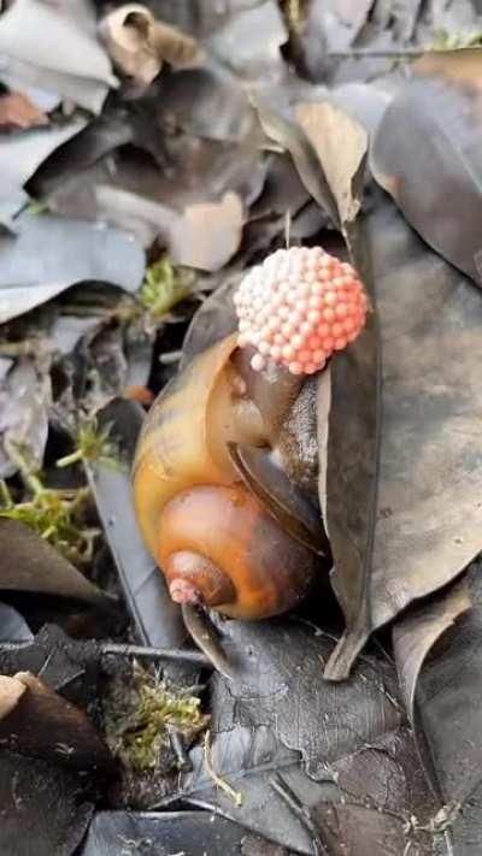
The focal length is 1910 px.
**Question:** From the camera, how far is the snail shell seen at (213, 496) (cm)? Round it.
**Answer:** The depth is 34 cm.

